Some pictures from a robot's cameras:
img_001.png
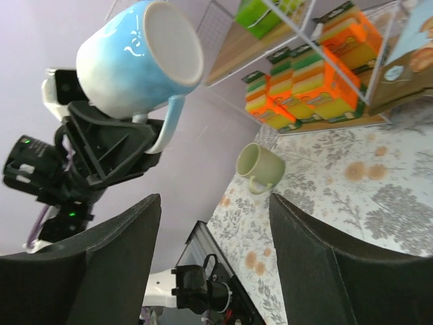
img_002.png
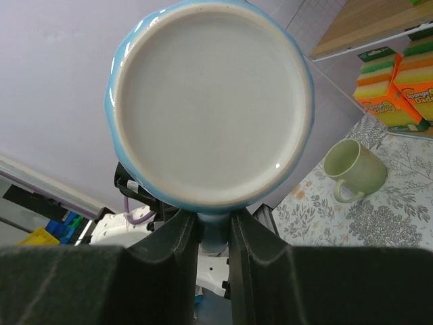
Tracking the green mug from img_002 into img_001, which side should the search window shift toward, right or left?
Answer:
left
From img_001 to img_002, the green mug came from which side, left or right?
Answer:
left
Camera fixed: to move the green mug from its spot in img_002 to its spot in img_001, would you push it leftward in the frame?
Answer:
yes
